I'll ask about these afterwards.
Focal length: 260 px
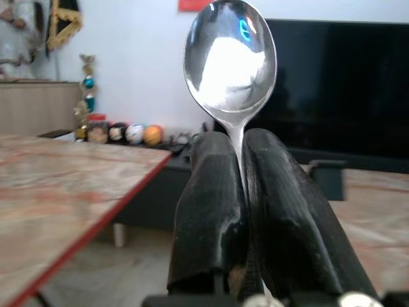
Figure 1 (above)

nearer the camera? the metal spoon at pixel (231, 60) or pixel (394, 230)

the metal spoon at pixel (231, 60)

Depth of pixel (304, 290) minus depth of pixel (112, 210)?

-38.5 centimetres

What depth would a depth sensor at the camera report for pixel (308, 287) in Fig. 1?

6.2 centimetres

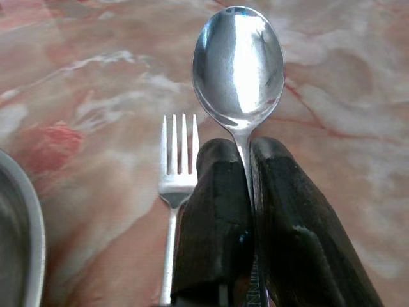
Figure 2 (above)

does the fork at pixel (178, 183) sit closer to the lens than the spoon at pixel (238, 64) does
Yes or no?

no

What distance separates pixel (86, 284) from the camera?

11.3 centimetres

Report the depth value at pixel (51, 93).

20.3 centimetres

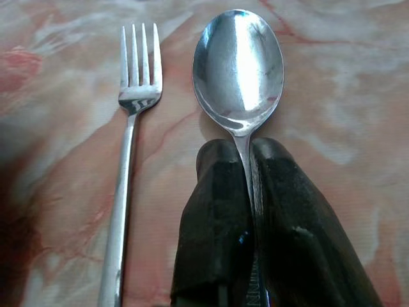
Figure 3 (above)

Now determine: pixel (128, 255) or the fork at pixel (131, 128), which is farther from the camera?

the fork at pixel (131, 128)

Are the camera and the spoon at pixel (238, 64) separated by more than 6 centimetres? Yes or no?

yes

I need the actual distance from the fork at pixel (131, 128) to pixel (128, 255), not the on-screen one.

5.9 centimetres

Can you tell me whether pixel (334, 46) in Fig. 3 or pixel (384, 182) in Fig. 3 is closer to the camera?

pixel (384, 182) in Fig. 3

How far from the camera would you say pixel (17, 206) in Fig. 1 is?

43.7 centimetres

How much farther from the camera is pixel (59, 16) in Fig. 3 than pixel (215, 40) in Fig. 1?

8.3 centimetres

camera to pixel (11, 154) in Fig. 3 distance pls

12.7 centimetres

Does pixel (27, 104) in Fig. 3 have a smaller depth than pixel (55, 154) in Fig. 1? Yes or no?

yes

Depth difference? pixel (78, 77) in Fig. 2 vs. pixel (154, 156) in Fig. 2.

5.7 centimetres

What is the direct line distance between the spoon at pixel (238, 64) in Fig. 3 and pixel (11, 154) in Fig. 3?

12.2 centimetres

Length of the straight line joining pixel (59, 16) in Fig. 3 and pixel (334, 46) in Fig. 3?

19.7 centimetres

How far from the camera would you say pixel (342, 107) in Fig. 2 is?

17.8 centimetres

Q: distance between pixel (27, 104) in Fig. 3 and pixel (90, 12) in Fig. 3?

9.1 centimetres

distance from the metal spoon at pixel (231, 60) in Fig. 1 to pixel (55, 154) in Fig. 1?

80.7 centimetres

